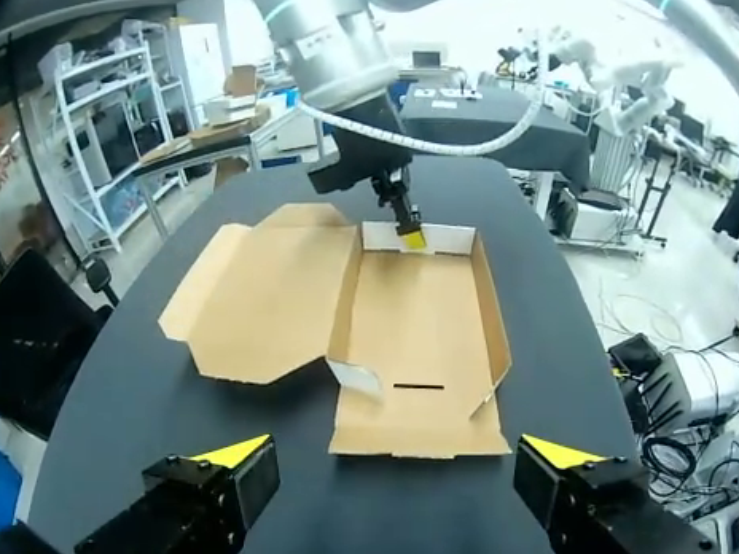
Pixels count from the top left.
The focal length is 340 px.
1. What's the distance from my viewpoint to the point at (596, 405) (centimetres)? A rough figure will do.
25 centimetres.
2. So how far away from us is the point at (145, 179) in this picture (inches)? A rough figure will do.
54 inches.
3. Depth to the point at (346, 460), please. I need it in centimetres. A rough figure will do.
24 centimetres.
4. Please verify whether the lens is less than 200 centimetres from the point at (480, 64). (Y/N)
N.
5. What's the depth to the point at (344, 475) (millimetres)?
234 millimetres.
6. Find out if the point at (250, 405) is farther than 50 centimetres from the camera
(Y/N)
N.
